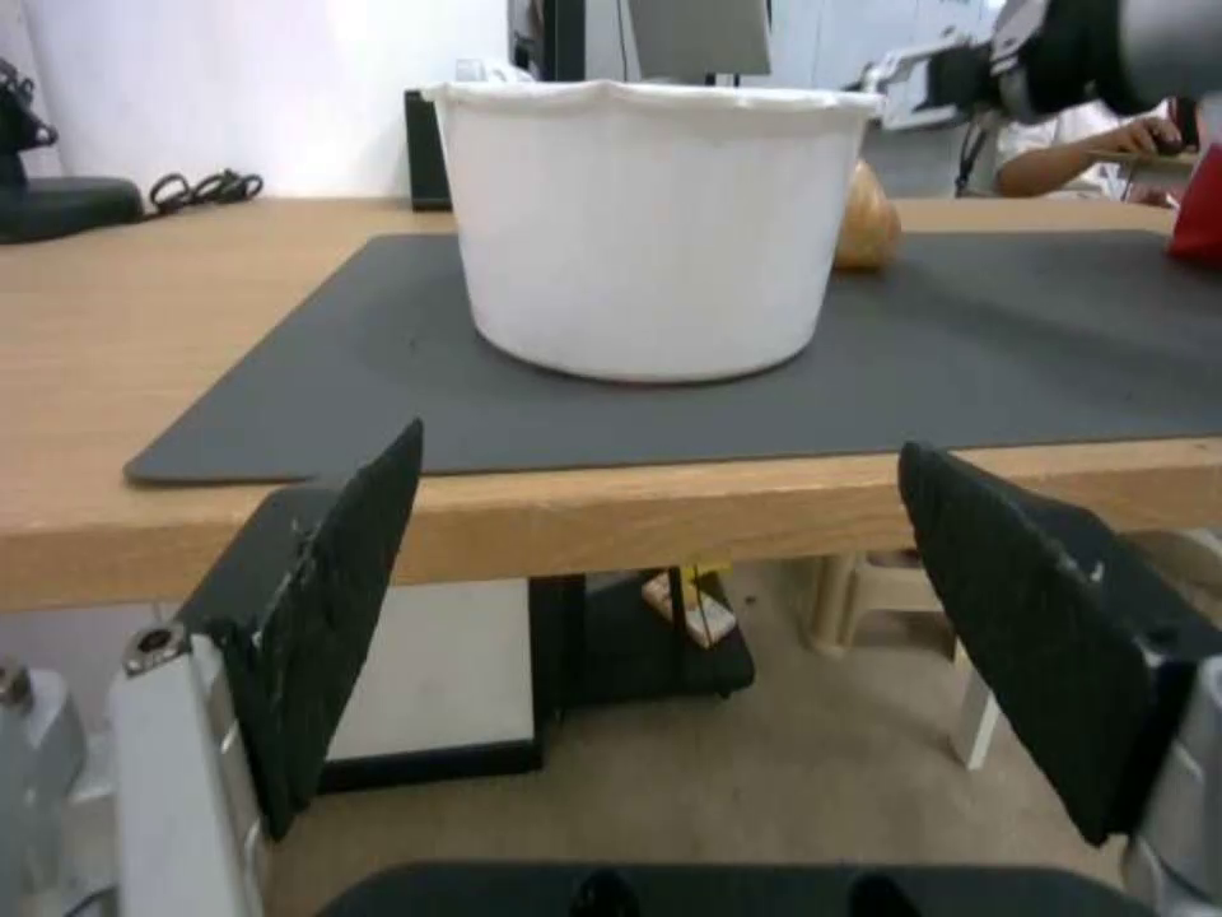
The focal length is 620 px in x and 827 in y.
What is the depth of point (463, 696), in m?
1.059
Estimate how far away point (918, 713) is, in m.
1.234
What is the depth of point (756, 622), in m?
1.447
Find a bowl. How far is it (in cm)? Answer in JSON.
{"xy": [651, 231], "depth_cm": 25.3}
